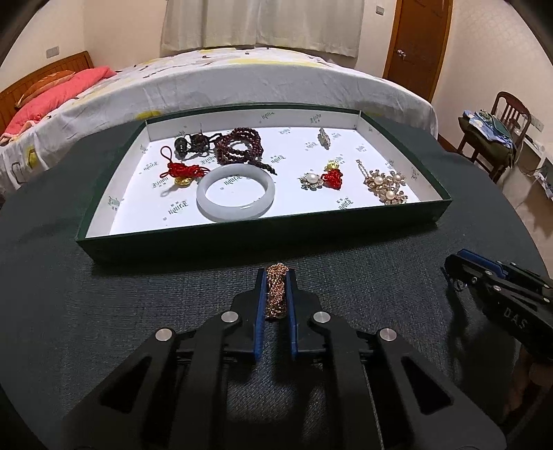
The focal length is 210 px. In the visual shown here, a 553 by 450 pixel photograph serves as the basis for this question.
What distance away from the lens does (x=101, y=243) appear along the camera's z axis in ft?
0.35

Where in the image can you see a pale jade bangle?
[236, 197]

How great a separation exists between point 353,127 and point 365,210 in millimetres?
234

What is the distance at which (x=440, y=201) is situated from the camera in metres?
0.15

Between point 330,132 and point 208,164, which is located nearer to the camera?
point 208,164

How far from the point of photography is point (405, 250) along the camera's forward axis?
0.16 m

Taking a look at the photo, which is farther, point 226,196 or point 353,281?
point 226,196

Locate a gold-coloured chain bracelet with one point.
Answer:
[275, 294]

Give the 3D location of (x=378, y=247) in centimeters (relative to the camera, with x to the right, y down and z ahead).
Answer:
(8.3, 1.9, 16.0)

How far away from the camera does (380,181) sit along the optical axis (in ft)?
0.65

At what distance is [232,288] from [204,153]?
0.17 meters

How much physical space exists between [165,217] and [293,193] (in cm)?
11.5

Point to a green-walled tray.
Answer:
(242, 239)

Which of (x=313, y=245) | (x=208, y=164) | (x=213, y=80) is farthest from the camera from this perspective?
(x=213, y=80)

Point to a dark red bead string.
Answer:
[238, 145]

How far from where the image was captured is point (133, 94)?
36.1cm

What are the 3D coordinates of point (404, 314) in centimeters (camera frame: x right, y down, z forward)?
(9.0, 6.4, 12.2)

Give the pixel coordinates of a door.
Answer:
(418, 42)

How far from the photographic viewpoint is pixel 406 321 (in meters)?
0.12

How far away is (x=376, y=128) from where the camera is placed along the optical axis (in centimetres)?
26.0

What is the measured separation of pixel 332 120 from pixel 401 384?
12.95 inches

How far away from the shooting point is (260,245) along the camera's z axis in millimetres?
142

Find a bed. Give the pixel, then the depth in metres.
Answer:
(242, 80), 0.396 metres
